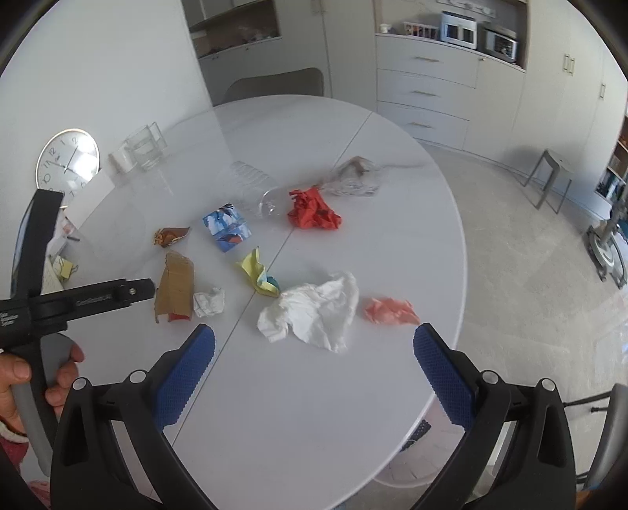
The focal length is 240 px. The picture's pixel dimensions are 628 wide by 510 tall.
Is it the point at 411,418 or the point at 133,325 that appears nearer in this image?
the point at 411,418

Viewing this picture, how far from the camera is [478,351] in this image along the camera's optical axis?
830 mm

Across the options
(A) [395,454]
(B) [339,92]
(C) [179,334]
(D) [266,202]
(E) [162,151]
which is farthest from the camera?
(B) [339,92]

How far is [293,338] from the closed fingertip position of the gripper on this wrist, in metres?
0.13

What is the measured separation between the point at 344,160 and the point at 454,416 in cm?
43.8

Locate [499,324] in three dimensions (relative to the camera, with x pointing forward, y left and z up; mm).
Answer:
(876, -898, -313)

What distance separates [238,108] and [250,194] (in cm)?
64.1

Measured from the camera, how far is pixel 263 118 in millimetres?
614

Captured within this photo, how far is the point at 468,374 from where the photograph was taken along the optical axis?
2.56 inches

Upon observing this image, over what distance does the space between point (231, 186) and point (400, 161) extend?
1.008ft

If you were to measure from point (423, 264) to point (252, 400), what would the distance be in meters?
0.25

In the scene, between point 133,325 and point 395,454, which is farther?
point 133,325

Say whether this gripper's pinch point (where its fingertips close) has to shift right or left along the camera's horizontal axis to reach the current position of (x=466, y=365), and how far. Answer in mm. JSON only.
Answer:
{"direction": "right", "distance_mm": 55}

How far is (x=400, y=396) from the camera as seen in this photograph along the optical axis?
0.20m

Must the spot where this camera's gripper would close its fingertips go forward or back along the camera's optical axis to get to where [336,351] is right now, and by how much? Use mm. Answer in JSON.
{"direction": "forward", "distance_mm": 105}

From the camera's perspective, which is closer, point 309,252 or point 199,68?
point 309,252

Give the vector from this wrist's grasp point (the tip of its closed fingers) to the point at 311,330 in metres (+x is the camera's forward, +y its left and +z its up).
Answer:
(0.121, 0.002, -0.040)

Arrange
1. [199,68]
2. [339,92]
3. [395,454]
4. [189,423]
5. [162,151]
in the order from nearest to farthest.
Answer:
[395,454]
[189,423]
[162,151]
[199,68]
[339,92]

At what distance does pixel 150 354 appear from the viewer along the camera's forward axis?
250mm

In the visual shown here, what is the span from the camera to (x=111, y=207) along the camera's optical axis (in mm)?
486

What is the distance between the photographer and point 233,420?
20.2cm

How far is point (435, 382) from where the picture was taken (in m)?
0.08

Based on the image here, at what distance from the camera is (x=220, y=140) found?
56.7 cm

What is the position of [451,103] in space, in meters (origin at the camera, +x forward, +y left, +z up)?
(1.370, -1.079, 1.216)

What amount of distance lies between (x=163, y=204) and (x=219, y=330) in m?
0.33

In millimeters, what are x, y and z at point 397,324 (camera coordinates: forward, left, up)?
(237, -88, -68)

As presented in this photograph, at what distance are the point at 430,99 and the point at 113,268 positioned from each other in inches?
83.65
